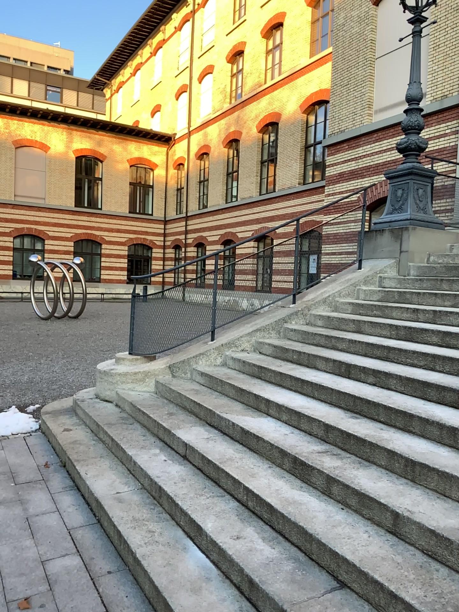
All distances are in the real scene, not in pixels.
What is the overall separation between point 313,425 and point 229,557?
4.14 ft

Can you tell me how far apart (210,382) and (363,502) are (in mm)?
2381

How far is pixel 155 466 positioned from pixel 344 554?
168 centimetres

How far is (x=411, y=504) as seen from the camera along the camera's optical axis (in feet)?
8.05

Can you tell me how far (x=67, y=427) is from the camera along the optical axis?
195 inches

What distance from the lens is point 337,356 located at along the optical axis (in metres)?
4.34

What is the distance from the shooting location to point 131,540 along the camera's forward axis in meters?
2.85

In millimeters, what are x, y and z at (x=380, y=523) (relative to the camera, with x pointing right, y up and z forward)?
(744, -1102, 2492)

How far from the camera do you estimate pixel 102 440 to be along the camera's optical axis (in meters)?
4.43

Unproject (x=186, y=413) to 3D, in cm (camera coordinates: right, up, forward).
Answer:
(-37, -100, 445)

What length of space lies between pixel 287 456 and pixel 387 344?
1.55 metres

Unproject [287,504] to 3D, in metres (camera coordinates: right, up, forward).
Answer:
(0.31, -1.10, 2.72)

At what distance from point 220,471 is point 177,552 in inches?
25.6

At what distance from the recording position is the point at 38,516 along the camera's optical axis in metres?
3.42

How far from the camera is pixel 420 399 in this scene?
11.1 ft

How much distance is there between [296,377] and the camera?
4340 millimetres

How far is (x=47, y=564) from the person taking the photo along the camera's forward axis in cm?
288
